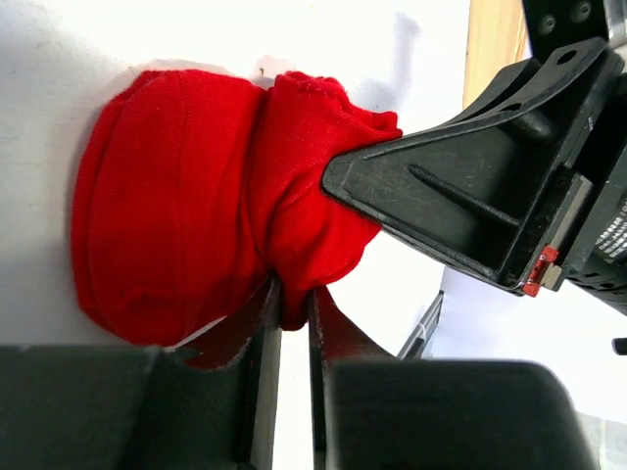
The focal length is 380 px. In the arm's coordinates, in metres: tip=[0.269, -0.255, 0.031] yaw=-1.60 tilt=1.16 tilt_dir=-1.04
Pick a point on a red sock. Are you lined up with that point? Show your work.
Red sock: pixel (312, 239)
Spot straight below the gripper: (247, 269)
Offset right in the picture: about -0.007 m, ignoring height (the point only appears right of the landing spot because of the viewpoint)
Offset up in the picture: about 0.023 m
Picture right, in the arm's axes = (cos(yaw), sin(yaw)) = (cos(-1.60), sin(-1.60)) = (-0.029, -1.000)
Picture up, in the arm's axes = (-sin(yaw), cos(yaw)) = (1.000, -0.029)
Move = offset right * picture right + offset up * picture up = -0.007 * (-0.029, -1.000) + 0.023 * (1.000, -0.029) = (0.023, 0.006) m
Target = tip + move = (0.269, -0.255) + (0.023, 0.006) = (0.292, -0.249) m
Distance to move = sqrt(0.023^2 + 0.006^2) = 0.024 m
Lined up (within 0.02 m)? 0.024 >= 0.02, so no
